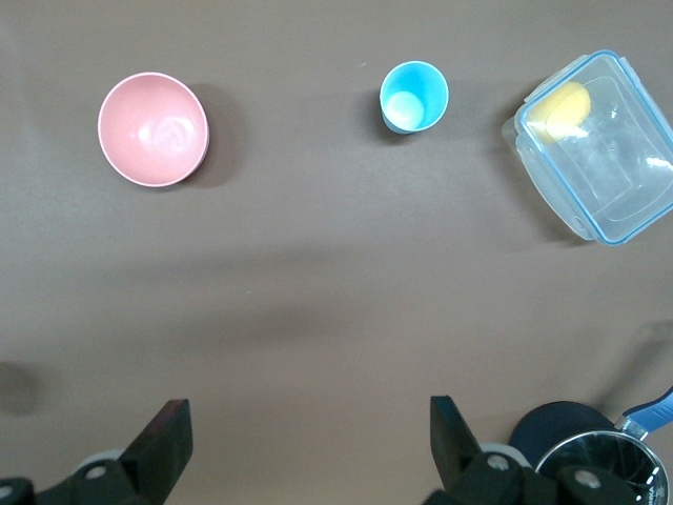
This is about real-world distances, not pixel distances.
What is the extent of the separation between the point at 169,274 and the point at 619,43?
66.5 cm

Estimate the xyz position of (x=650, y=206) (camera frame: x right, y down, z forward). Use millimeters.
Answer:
(366, -56, 473)

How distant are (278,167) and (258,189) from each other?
4.0 centimetres

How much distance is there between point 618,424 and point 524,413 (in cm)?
11.3

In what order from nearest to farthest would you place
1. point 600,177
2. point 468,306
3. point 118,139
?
1. point 600,177
2. point 118,139
3. point 468,306

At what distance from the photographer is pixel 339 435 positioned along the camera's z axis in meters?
0.59

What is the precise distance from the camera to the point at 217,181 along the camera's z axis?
21.46 inches

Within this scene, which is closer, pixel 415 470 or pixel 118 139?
pixel 118 139

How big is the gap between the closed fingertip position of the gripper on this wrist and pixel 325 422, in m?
0.46

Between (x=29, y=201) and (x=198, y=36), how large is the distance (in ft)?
1.05

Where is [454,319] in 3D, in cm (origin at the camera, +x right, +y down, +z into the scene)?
(16.0, 9.0, 56.3)

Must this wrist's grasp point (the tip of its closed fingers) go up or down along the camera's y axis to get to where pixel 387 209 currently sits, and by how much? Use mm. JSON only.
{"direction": "up", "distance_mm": 119}

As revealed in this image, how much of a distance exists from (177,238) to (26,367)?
296mm

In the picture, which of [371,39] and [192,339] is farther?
[192,339]

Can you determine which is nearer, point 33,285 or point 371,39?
point 371,39

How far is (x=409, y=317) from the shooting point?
56.3cm

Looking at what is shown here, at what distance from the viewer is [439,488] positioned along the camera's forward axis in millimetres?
595

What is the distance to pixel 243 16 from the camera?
520 millimetres

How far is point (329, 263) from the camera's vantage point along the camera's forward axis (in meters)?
0.56

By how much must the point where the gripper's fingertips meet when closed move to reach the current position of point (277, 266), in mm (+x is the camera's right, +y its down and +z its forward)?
(-74, -43, 394)

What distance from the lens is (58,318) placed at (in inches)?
22.51

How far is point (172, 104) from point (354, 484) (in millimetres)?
584

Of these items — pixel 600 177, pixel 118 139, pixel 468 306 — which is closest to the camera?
pixel 600 177

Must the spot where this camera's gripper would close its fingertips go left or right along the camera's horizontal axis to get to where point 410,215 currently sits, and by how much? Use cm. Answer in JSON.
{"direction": "right", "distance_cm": 10.7}

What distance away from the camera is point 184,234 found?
55.4cm

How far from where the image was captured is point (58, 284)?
566 mm

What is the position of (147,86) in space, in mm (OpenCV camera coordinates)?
(-234, -205, 495)
